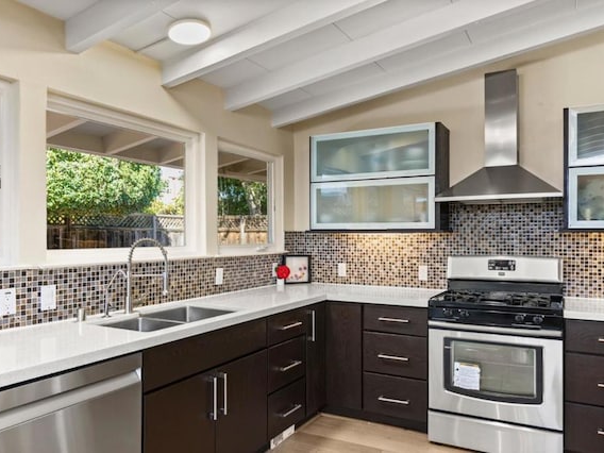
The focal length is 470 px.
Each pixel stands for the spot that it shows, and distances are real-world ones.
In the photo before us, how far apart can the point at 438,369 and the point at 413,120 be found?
1.91m

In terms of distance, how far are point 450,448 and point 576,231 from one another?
1.56 m

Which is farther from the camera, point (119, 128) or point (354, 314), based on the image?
point (354, 314)

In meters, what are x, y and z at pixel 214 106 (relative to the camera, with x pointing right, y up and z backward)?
(-0.62, 0.84, -3.30)

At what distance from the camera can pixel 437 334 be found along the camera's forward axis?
2947mm

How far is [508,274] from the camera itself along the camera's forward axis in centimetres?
325

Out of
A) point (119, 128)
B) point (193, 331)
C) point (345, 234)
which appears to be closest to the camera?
point (193, 331)

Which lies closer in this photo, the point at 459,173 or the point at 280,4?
the point at 280,4

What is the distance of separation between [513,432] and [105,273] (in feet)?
8.13

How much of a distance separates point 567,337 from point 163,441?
7.26 feet

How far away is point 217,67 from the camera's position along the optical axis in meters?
2.70

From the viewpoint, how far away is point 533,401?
8.79ft

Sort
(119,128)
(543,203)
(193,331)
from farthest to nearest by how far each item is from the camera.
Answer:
(543,203)
(119,128)
(193,331)

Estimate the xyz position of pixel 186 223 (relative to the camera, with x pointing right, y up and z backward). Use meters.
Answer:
(-0.78, 0.02, -3.19)

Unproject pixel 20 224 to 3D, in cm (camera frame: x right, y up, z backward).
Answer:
(-128, 1, -214)

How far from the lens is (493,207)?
11.1 ft

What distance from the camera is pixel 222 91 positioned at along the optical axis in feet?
11.1

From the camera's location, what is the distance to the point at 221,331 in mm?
2343

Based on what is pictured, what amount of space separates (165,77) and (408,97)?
191 cm

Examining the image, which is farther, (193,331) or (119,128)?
(119,128)

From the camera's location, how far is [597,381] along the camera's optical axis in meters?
2.58

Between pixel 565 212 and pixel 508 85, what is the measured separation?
0.96 m

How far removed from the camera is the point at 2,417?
1.44 meters
